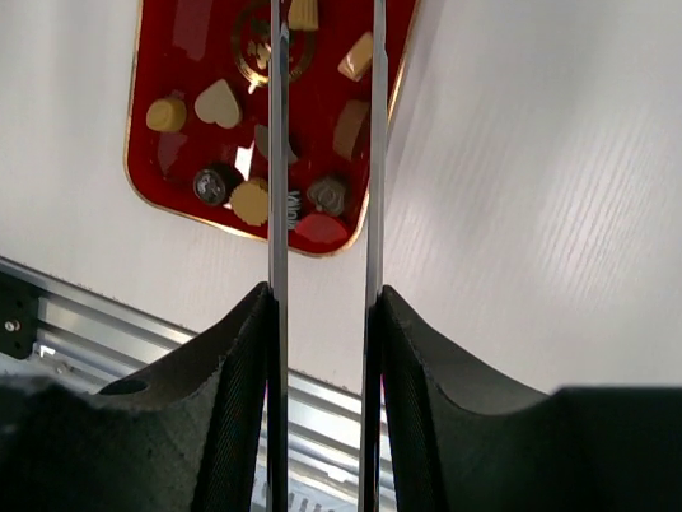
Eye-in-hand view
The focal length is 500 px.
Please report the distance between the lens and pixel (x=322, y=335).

35.1 centimetres.

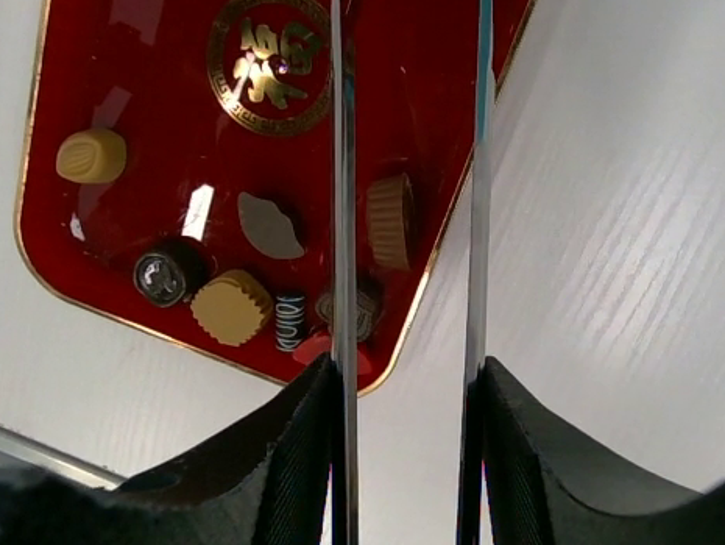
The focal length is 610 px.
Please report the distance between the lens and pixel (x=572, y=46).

22.1 centimetres.

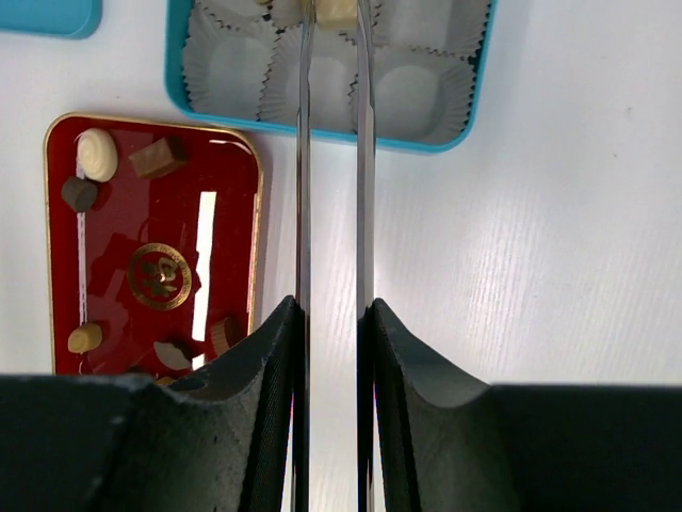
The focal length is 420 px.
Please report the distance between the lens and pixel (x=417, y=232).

30.2 centimetres.

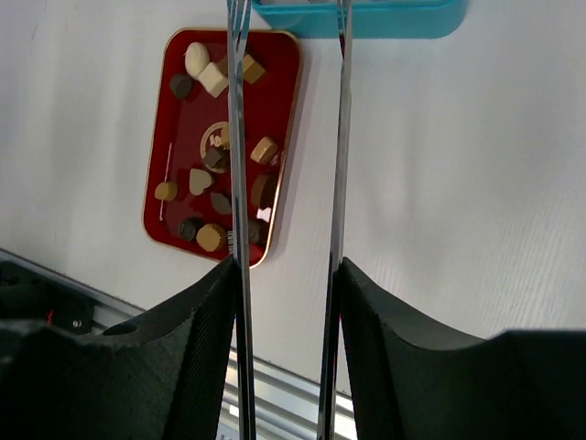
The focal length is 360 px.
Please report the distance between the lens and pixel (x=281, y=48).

35.6 centimetres.

